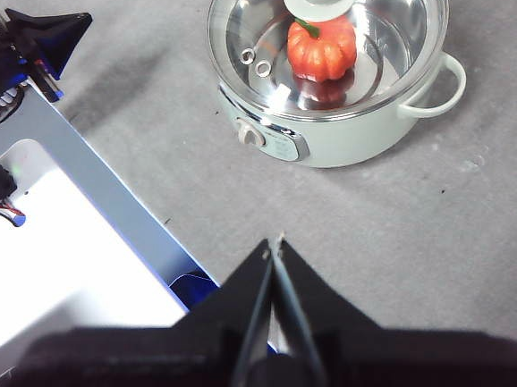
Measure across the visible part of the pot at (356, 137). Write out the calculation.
Real span ≈ 24.0 cm
Edges: (213, 63), (461, 63)
Span in pixels = 461 − 213 = 248 px
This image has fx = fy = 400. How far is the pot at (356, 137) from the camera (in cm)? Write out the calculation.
Distance from the camera = focal length × real span ÷ span in pixels = 400 × 24.0 ÷ 248 = 38.7 cm
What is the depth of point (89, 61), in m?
0.612
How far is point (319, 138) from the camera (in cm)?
39.9
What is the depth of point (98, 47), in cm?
61.8
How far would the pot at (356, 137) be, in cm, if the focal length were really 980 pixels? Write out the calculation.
Distance from the camera = focal length × real span ÷ span in pixels = 980 × 24.0 ÷ 248 = 94.8 cm
